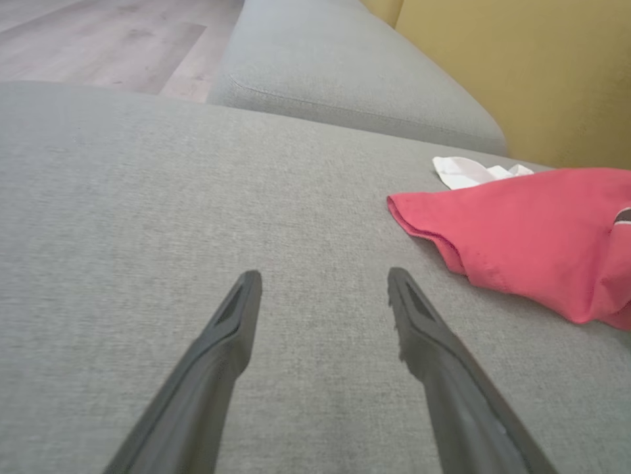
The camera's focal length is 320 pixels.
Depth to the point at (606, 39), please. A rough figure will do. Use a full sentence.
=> The z-distance from the camera to the point at (606, 39) is 48 cm.
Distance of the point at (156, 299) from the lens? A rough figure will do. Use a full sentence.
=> Seen from the camera, the point at (156, 299) lies at a depth of 15 cm.
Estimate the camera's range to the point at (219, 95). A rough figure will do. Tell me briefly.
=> The depth of the point at (219, 95) is 52 cm.
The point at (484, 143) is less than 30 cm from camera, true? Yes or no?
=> No
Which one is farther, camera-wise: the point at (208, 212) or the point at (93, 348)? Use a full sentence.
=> In this photo, of the point at (208, 212) and the point at (93, 348), the more distant one is the point at (208, 212).
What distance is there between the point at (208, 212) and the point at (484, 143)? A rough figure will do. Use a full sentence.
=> distance from the point at (208, 212) to the point at (484, 143) is roughly 56 cm
